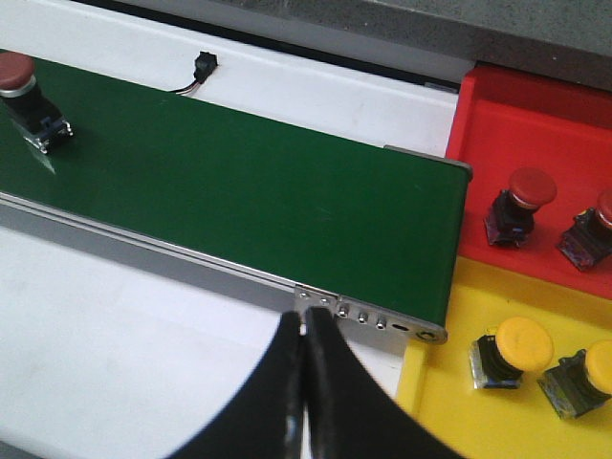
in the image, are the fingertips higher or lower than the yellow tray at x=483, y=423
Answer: higher
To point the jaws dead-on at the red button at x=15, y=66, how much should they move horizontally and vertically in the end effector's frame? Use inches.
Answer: 8.7 left; 2.1 up
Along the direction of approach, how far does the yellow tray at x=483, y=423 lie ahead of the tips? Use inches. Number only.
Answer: 7.1
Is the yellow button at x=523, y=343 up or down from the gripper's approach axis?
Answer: down
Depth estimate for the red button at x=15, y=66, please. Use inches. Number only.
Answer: 14.0
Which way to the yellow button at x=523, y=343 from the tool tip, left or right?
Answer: right
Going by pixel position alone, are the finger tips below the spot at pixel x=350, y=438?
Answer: no
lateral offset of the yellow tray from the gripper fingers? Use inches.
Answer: 5.1 right
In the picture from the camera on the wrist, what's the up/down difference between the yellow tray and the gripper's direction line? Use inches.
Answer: 7.7 down
